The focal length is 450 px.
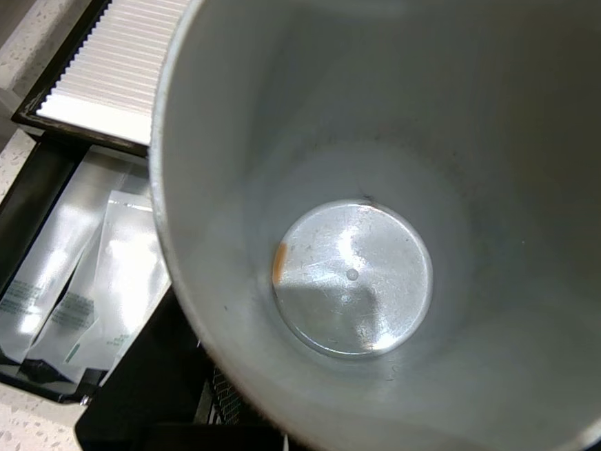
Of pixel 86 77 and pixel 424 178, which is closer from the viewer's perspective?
pixel 424 178

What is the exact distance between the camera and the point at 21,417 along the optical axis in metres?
0.254

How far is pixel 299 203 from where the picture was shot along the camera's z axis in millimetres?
153

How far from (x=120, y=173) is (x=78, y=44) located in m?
0.080

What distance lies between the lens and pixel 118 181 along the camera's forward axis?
0.277 meters

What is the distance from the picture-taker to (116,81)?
0.880ft

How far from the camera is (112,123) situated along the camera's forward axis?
0.831 feet

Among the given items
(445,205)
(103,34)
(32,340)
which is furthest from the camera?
(103,34)

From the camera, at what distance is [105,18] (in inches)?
11.44

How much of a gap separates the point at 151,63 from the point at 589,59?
24.7 cm

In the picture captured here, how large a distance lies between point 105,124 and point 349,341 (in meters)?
0.186

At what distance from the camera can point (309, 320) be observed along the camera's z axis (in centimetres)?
14.8

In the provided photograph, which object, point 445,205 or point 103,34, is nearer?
point 445,205

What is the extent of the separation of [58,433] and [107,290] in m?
0.083

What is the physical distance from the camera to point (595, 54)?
0.254 ft

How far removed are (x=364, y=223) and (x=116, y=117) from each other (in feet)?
0.552

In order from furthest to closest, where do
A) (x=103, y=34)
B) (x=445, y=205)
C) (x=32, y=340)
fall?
(x=103, y=34)
(x=32, y=340)
(x=445, y=205)

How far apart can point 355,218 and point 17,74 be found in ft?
0.779

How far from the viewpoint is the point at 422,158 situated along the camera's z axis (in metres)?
0.130

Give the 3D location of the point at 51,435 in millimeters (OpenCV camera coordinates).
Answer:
(-134, 114, 249)

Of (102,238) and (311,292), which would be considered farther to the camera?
(102,238)

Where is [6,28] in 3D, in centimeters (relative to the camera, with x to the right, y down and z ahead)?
(-16.6, -11.2, 27.0)

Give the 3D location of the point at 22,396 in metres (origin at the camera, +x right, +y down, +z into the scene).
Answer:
(-0.154, 0.095, 0.258)
